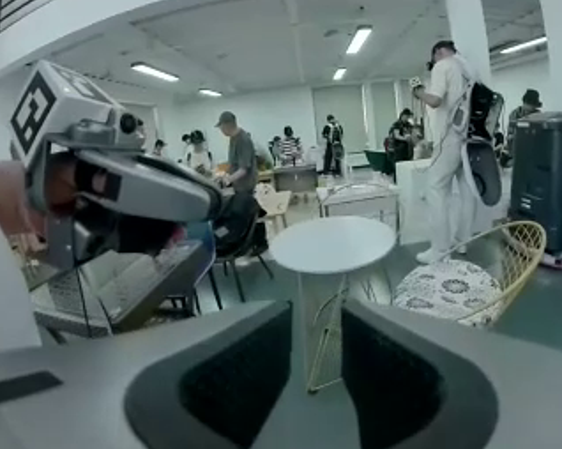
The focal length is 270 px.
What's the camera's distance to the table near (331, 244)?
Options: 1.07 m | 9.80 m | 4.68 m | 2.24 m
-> 1.07 m
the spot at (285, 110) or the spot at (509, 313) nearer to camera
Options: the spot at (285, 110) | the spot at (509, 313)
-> the spot at (509, 313)
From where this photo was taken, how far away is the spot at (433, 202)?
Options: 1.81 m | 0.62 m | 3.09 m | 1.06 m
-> 1.81 m
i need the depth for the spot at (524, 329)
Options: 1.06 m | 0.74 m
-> 1.06 m
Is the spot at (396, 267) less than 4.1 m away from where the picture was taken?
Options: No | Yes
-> Yes
